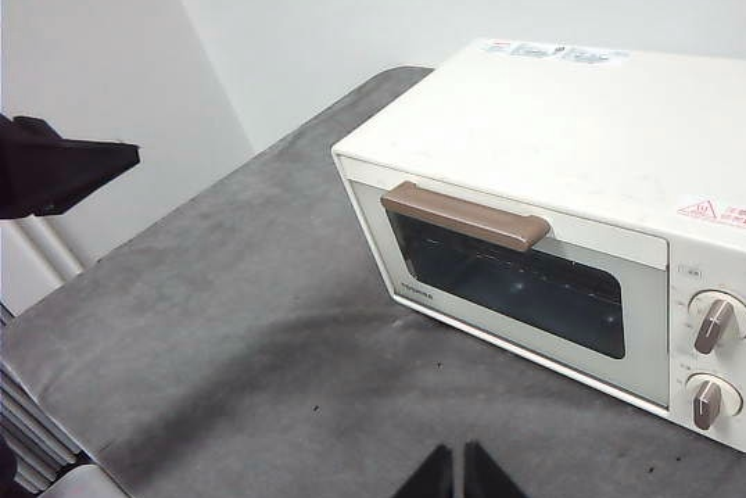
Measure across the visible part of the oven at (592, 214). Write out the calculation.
Physical size ≈ 26.9 cm
Edge pixels: (529, 361), (661, 54)
Size in the image = sqrt((661 - 529)^2 + (361 - 54)^2) = 334 px
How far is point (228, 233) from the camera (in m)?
0.842
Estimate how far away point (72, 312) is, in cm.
78.5
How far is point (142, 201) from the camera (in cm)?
152.6
